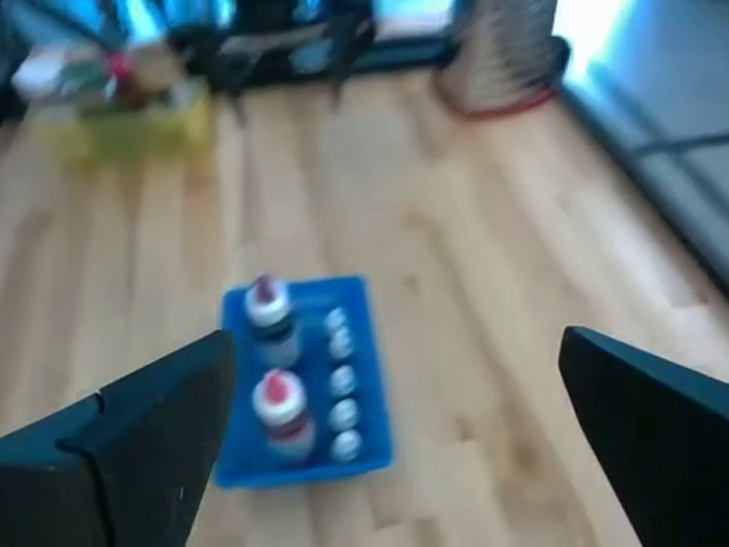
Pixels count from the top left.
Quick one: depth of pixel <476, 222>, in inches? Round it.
It's about 20 in away.
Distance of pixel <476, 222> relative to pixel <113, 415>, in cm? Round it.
roughly 48 cm
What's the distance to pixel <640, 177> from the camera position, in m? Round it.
Roughly 0.54 m from the viewpoint.
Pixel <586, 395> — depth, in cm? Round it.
It's roughly 10 cm from the lens.
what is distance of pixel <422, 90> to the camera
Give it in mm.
Around 677 mm.
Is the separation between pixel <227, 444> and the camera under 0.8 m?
yes
